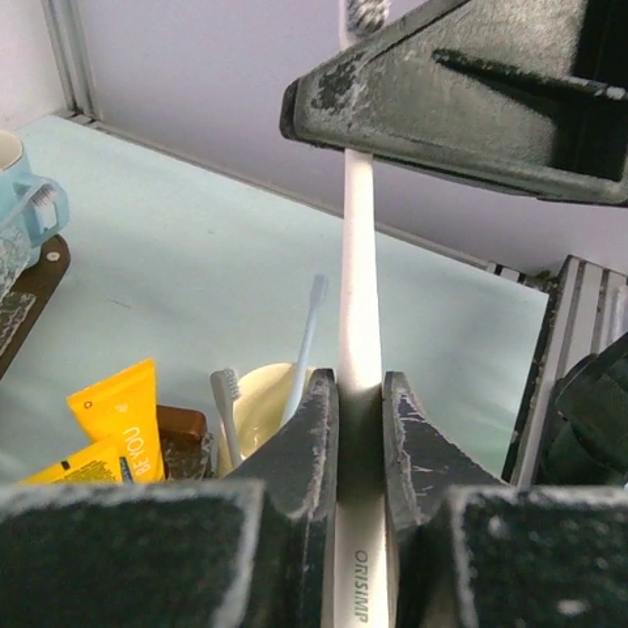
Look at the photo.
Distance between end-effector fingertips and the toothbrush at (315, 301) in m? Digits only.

0.268

